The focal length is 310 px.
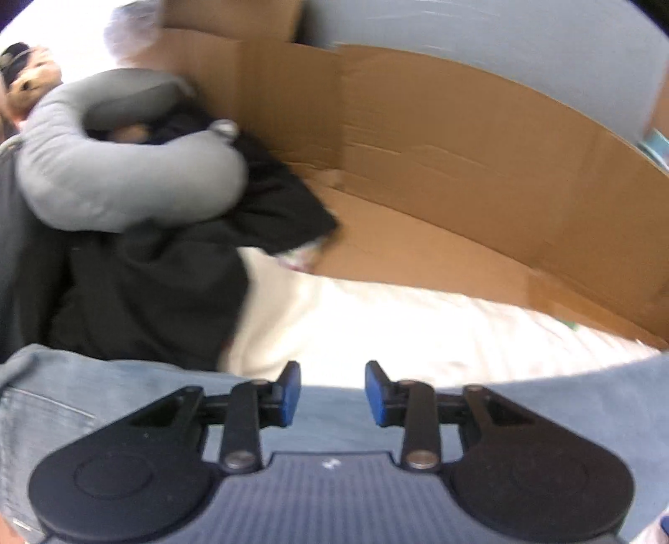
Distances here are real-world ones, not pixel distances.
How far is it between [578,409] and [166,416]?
0.361 m

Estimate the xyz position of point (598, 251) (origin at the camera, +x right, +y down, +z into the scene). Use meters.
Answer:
(0.351, -0.056, 0.311)

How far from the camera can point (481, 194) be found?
1.165ft

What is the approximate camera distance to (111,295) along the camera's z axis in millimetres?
203

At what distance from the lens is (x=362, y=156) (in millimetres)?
389

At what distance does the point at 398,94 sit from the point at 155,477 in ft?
1.218

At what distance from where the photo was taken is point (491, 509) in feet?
0.138

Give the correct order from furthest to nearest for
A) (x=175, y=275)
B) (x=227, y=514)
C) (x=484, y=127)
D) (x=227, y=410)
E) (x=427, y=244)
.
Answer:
1. (x=427, y=244)
2. (x=484, y=127)
3. (x=175, y=275)
4. (x=227, y=410)
5. (x=227, y=514)

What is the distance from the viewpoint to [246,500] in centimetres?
4.7

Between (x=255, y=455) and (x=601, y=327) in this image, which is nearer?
(x=255, y=455)

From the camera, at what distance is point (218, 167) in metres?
0.291

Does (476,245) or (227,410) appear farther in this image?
(476,245)

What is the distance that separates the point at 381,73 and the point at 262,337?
308 millimetres

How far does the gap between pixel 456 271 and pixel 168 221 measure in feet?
1.057

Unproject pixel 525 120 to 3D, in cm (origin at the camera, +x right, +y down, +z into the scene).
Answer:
(20.6, -19.1, 26.1)

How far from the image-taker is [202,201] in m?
0.269

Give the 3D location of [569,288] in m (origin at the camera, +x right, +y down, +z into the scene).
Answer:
(0.327, -0.007, 0.355)

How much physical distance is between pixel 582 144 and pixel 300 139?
1.272 feet

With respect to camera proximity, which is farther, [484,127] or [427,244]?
[427,244]

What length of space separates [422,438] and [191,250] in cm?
22.1

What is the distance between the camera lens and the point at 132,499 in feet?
0.131

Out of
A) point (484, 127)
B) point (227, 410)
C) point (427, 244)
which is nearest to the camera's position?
point (227, 410)

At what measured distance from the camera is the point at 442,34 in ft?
0.826
